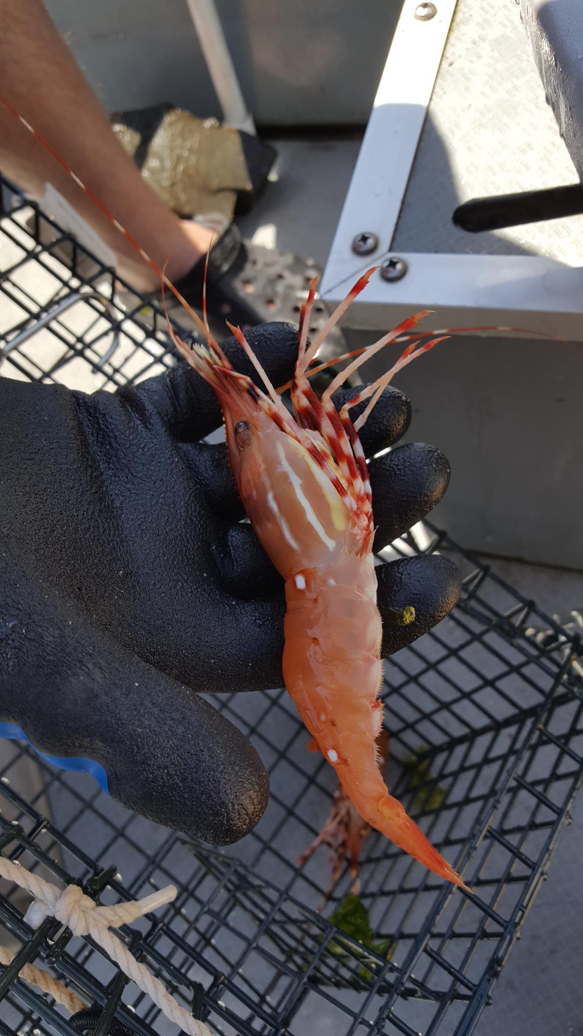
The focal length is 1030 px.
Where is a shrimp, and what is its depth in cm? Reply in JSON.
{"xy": [323, 552], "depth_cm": 28.8}
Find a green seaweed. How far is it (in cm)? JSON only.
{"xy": [360, 933], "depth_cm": 35.6}
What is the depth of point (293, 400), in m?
0.302
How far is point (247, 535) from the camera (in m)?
0.282
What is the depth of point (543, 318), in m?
0.310
